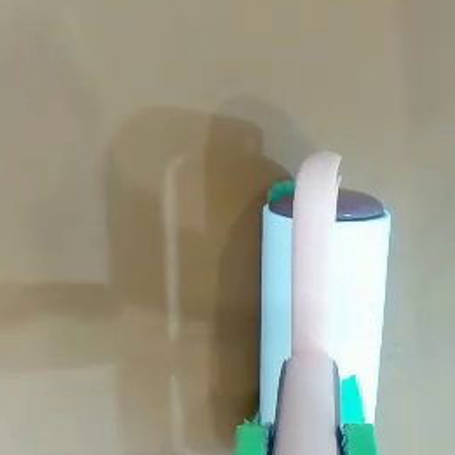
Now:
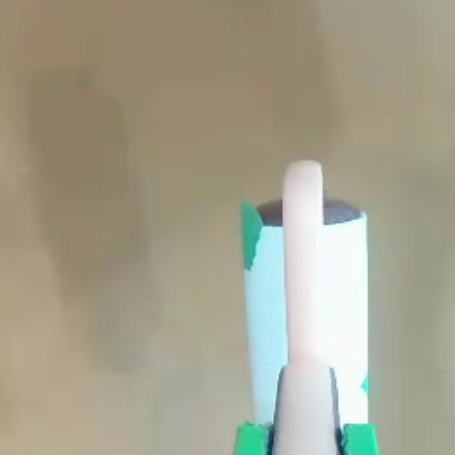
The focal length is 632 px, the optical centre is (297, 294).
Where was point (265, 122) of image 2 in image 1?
out of view
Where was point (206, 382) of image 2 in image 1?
out of view
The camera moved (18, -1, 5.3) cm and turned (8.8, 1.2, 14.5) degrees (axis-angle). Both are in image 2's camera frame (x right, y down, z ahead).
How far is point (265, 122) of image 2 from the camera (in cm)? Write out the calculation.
In image 1: out of view, so can't triangulate
Depth ≈ 40.6 cm
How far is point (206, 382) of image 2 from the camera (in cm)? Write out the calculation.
In image 1: out of view, so can't triangulate
Depth ≈ 35.5 cm
